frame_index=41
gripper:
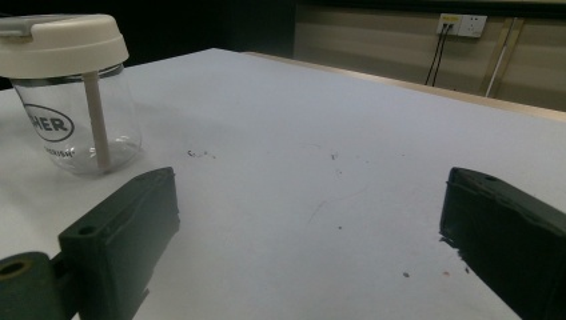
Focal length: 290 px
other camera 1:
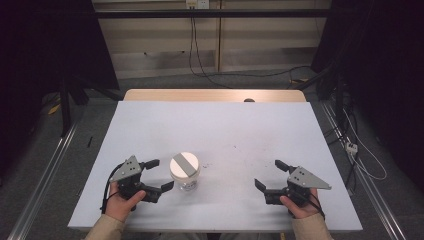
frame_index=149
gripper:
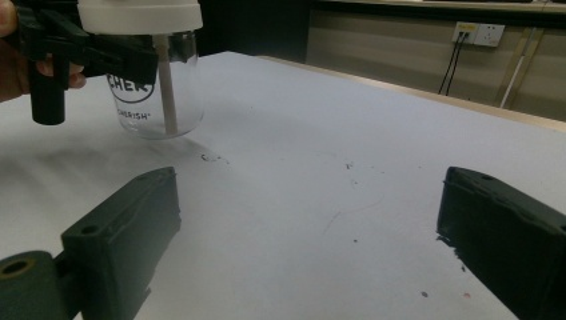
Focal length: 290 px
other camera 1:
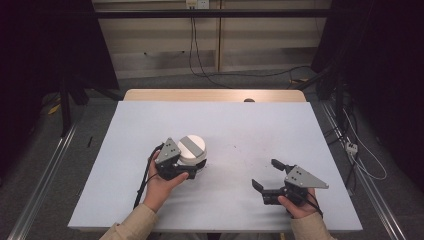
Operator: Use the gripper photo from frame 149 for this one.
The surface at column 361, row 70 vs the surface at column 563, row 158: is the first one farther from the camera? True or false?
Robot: True.
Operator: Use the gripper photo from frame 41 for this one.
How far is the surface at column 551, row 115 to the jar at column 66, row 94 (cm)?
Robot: Around 51.8 centimeters.
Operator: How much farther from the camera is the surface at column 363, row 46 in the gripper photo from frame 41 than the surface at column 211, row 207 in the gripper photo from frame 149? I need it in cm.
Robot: 129.4 centimeters.
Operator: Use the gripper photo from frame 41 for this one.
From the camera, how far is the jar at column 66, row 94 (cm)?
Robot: Around 19.5 centimeters.
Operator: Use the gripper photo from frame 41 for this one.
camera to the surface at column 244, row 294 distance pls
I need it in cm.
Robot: Around 15.1 centimeters.
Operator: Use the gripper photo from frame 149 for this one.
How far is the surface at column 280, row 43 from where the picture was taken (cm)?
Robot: Around 130.1 centimeters.
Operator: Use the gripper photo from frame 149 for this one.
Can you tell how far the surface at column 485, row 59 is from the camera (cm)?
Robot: Around 123.3 centimeters.
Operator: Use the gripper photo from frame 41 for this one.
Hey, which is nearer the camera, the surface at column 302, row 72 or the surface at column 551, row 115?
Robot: The surface at column 551, row 115.
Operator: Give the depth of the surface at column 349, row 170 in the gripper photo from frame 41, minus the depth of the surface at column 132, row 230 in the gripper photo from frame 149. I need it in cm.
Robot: 17.9 centimeters.
